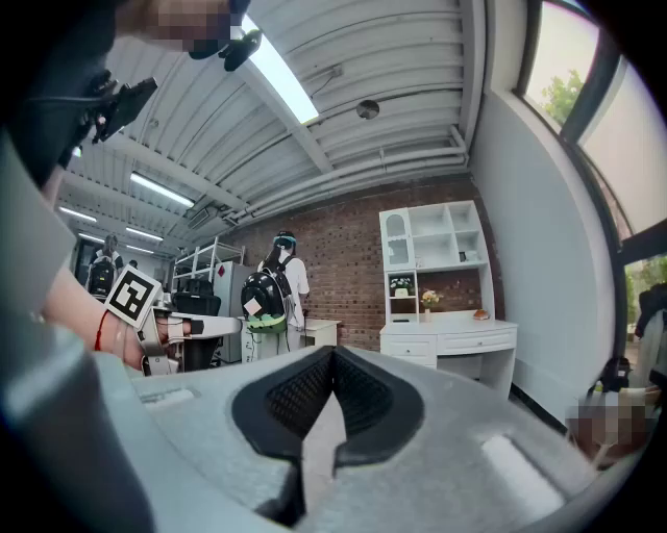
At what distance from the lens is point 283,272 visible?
1110 millimetres

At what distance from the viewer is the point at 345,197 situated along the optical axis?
221.6cm

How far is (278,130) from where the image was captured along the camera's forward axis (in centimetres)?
149.8

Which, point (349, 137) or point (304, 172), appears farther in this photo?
point (304, 172)

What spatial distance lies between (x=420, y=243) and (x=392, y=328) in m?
0.96

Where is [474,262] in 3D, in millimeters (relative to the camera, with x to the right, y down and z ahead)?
(1268, -43, 1143)

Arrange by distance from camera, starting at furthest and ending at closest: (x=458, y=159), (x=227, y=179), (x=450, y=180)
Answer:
(x=227, y=179)
(x=450, y=180)
(x=458, y=159)

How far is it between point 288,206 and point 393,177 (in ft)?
5.42

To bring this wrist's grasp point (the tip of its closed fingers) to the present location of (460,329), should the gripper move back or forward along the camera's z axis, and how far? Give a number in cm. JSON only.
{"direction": "forward", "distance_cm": 80.7}

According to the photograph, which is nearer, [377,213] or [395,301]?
[395,301]

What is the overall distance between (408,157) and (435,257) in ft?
3.83

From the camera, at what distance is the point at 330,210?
2265 millimetres

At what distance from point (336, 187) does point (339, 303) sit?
1598 millimetres

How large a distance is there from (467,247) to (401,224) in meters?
0.78

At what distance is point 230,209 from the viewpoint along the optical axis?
9.074 feet

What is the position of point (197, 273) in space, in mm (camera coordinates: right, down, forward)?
(-2697, 111, 2537)

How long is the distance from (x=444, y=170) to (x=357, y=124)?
126.1 centimetres

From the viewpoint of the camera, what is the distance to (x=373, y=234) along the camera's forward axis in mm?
1932

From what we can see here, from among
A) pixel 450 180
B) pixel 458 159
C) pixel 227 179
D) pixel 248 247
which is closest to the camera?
pixel 458 159

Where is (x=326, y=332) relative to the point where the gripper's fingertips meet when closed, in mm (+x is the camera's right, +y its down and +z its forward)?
(-68, 608, 1422)

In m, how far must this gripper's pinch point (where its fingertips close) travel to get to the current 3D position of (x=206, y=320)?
0.19

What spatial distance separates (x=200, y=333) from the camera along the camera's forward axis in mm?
170

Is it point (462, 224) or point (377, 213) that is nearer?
point (462, 224)

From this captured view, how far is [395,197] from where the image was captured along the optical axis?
190.5cm

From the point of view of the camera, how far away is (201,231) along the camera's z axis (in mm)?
3210

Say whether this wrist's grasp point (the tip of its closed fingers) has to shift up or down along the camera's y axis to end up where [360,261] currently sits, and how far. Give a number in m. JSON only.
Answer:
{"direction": "up", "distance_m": 0.125}

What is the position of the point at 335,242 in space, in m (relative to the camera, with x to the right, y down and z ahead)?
(0.013, -0.351, 2.130)
